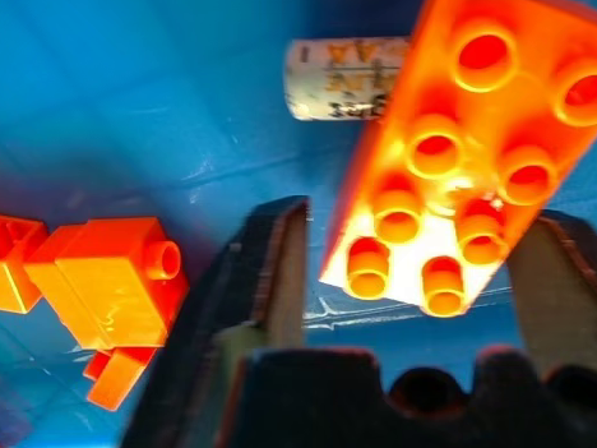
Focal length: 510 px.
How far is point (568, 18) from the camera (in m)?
0.07
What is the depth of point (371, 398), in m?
0.06
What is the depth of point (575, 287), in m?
0.08
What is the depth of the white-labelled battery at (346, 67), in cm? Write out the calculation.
Physical span ≈ 1.5 cm
Endpoints: (346, 38), (346, 119)
Span in the image = 119 - 38 = 81 px
Depth = focal length * physical span / span in the image = 510 * 1.5 / 81 = 9.4 cm
